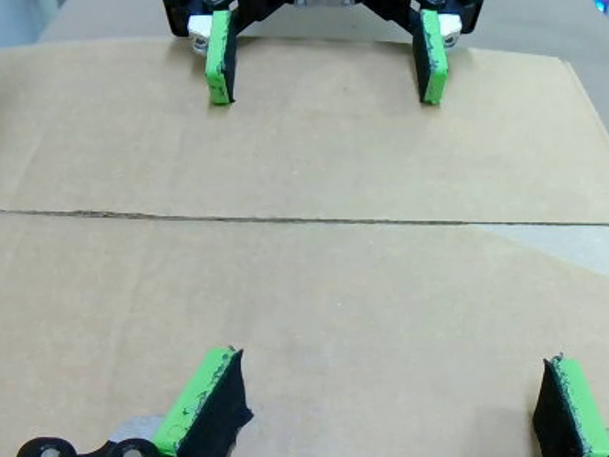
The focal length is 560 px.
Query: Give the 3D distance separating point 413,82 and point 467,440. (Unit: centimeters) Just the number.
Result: 17
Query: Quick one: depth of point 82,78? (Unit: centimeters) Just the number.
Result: 26
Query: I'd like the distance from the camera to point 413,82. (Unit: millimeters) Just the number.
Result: 250
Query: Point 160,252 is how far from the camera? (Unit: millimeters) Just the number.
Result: 190
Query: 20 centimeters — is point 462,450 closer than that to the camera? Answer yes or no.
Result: Yes
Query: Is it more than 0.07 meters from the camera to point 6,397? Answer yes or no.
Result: Yes
